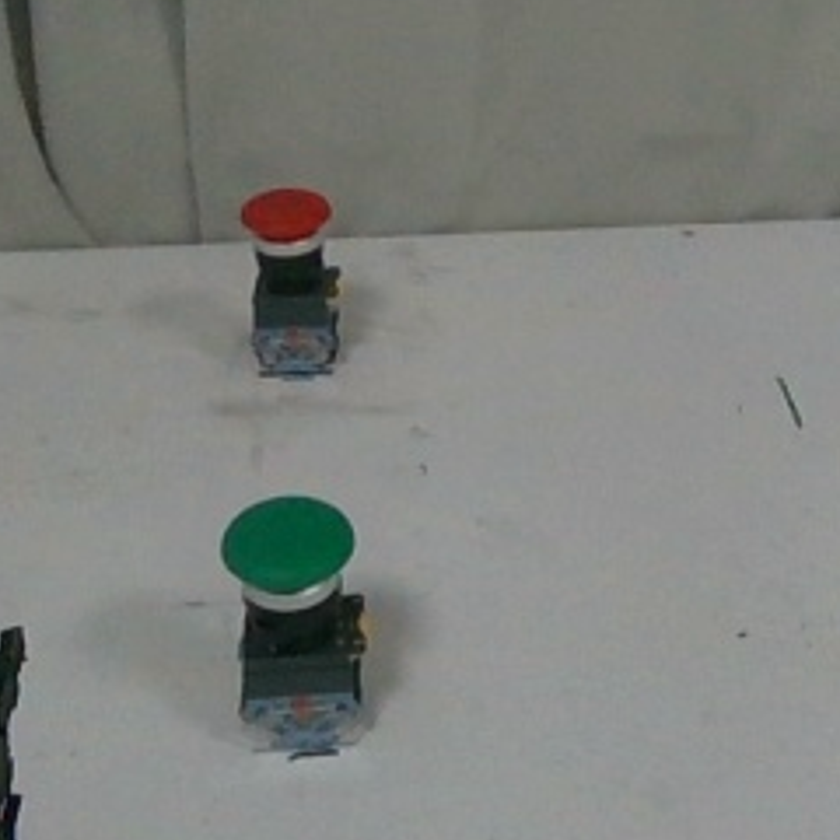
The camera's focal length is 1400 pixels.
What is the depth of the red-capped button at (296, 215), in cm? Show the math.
True size: about 3.7 cm
Endpoints: (243, 215), (330, 215)
Size in pixels = 330 - 243 = 87 px
Depth = focal length * true size / size in pixels = 1400 * 3.7 / 87 = 59.5 cm
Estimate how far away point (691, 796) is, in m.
0.410
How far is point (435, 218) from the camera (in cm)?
71.0
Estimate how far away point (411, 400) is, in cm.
59.2
